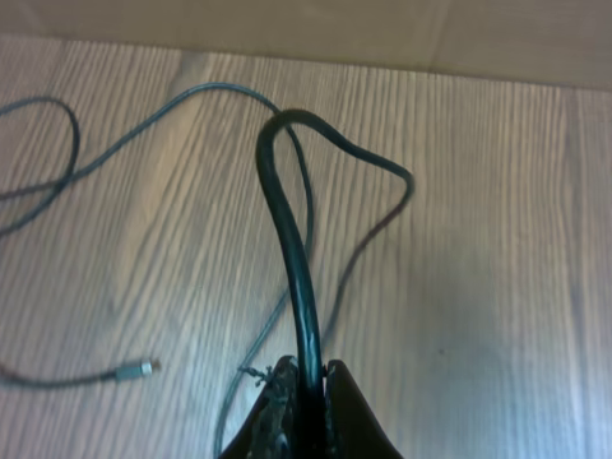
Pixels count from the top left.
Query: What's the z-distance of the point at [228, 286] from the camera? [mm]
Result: approx. 340mm
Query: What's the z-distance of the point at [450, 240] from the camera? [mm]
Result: approx. 339mm
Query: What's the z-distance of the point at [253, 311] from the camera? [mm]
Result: approx. 333mm
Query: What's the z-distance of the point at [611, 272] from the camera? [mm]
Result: approx. 324mm
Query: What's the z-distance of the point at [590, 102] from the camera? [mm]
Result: approx. 367mm
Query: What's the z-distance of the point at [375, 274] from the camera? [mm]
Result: approx. 335mm
